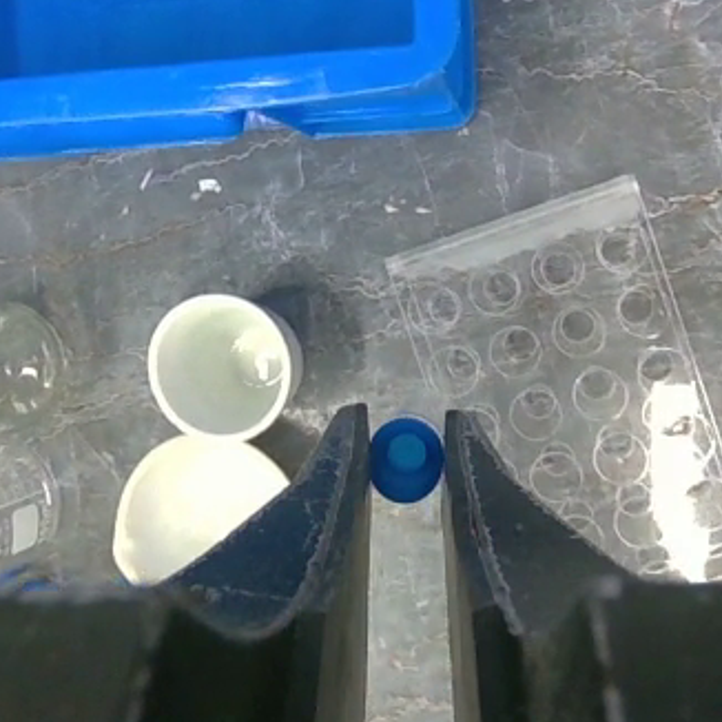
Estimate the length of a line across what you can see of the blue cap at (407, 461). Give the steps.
Actual size ≈ 1.3 cm
Edge pixels: (407, 417), (407, 501)
Size in pixels = 501 − 417 = 84 px
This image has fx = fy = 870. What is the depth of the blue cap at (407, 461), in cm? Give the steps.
Depth = focal length × actual size / size in pixels = 870 × 1.3 / 84 = 13.5 cm
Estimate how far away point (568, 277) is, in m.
0.278
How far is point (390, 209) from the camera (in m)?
0.287
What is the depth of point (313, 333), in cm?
29.2
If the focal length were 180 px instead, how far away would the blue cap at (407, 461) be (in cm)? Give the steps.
Depth = focal length × actual size / size in pixels = 180 × 1.3 / 84 = 2.8 cm
